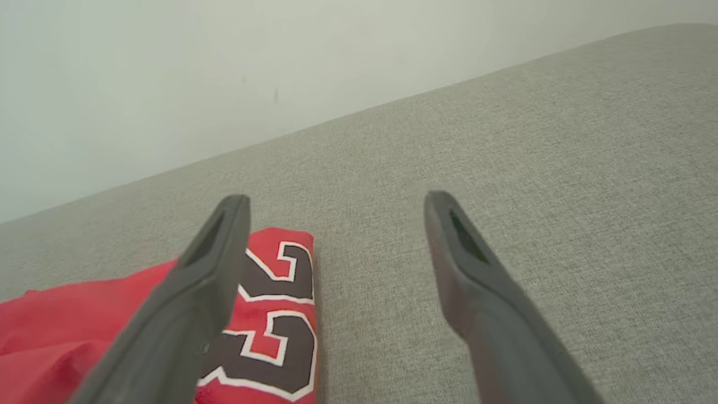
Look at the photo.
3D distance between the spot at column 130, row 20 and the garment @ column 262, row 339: 538 mm
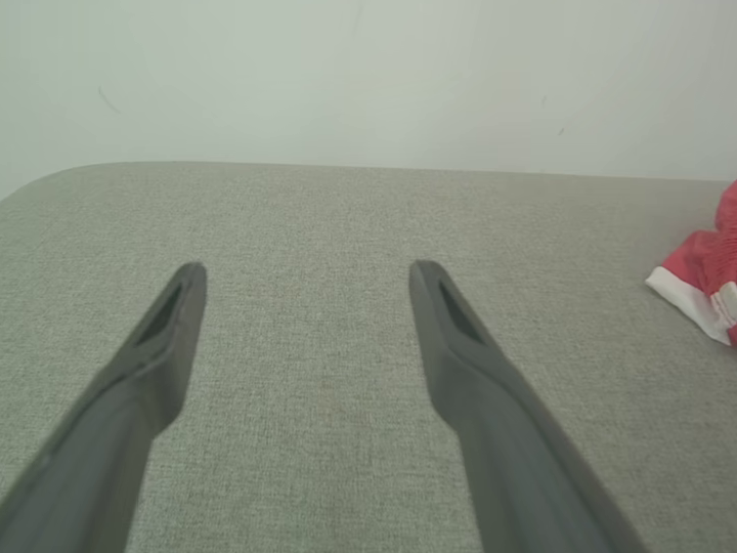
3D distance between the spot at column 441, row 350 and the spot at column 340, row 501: 136 mm
